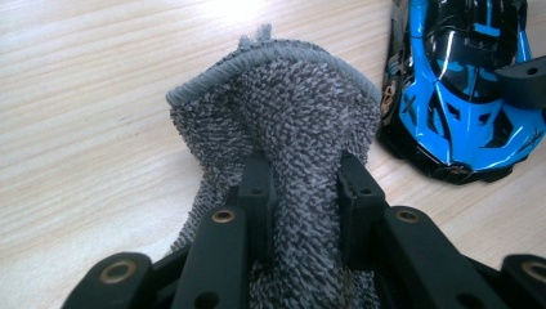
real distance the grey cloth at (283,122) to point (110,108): 10.2 centimeters
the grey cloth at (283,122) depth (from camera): 8.1 centimeters
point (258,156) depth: 8.9 centimeters
